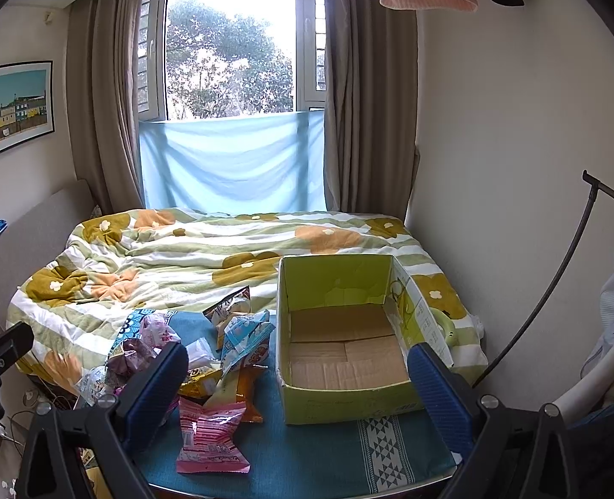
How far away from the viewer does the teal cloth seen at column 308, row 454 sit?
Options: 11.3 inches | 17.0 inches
11.3 inches
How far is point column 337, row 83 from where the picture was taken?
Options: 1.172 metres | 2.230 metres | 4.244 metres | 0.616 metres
1.172 metres
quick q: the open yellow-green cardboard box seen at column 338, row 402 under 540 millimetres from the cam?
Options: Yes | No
Yes
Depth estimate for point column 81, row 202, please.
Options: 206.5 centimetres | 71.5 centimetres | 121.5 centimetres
121.5 centimetres
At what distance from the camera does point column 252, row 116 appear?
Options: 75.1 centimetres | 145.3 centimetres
145.3 centimetres
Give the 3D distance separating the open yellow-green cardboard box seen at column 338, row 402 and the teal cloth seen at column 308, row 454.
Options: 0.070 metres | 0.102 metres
0.102 metres
